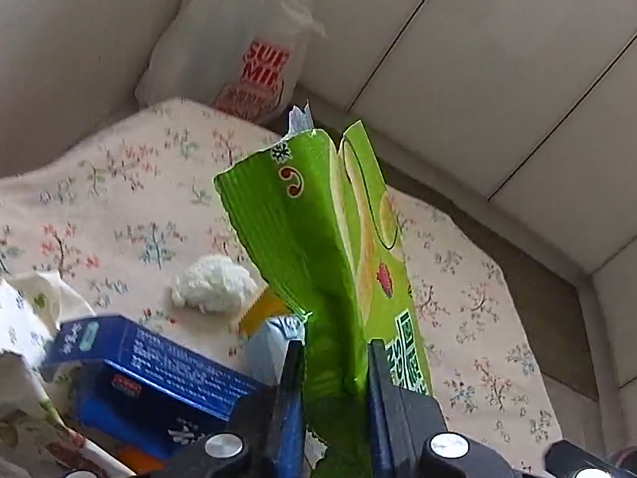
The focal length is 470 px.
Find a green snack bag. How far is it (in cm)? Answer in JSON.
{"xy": [331, 256], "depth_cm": 9.9}
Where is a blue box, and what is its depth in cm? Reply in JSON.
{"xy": [148, 371], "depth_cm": 22.3}
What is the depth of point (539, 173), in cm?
104.3
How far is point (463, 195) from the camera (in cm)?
113.5
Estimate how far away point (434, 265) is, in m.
0.524
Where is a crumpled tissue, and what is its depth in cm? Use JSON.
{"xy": [213, 283], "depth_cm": 33.2}
